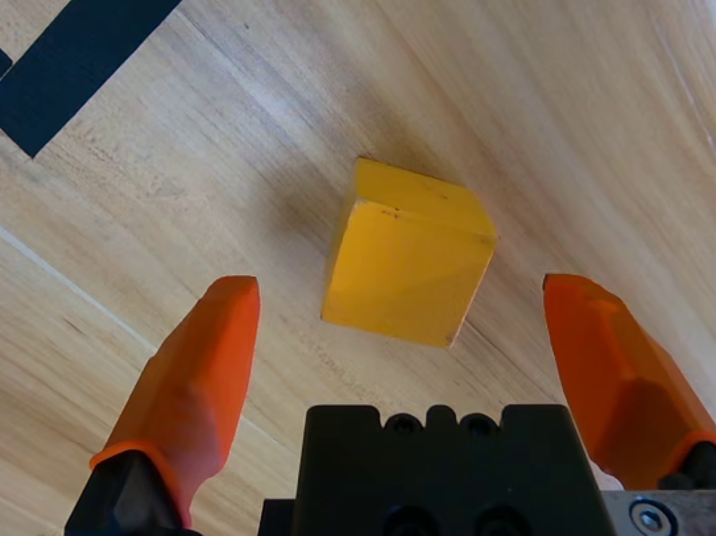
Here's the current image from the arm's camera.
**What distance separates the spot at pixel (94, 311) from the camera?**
0.191 meters

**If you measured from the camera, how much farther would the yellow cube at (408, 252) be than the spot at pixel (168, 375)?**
0.035 meters

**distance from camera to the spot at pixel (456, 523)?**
0.064 meters

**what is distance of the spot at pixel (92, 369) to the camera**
0.202 meters

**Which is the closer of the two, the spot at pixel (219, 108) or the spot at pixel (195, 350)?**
the spot at pixel (195, 350)

